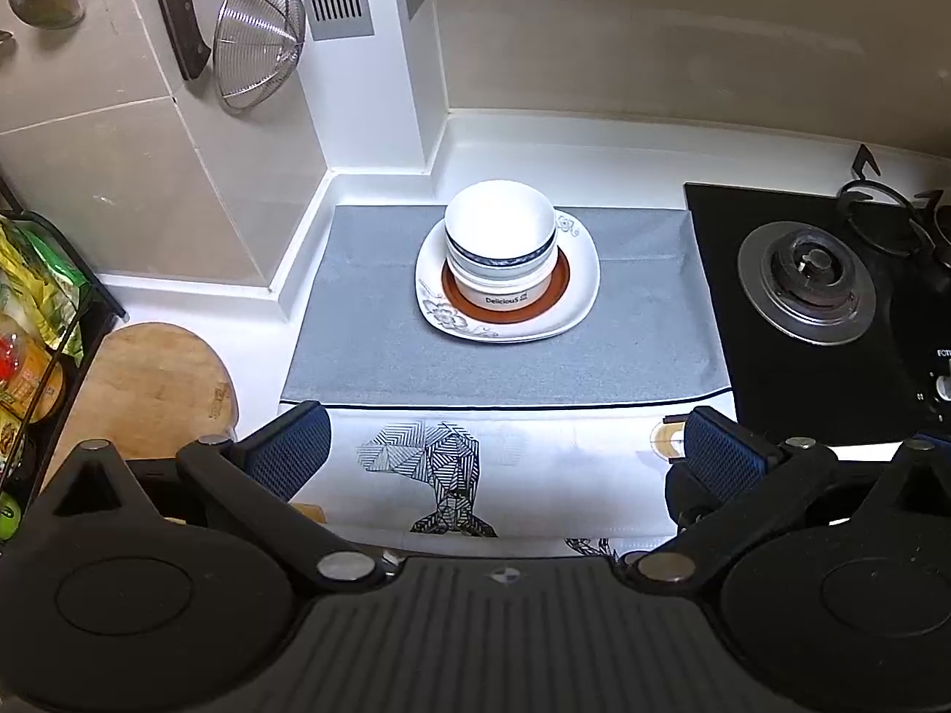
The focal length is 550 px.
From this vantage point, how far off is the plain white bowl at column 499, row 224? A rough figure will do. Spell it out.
Five hundred eighty-four millimetres
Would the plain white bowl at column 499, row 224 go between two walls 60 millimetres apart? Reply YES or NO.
NO
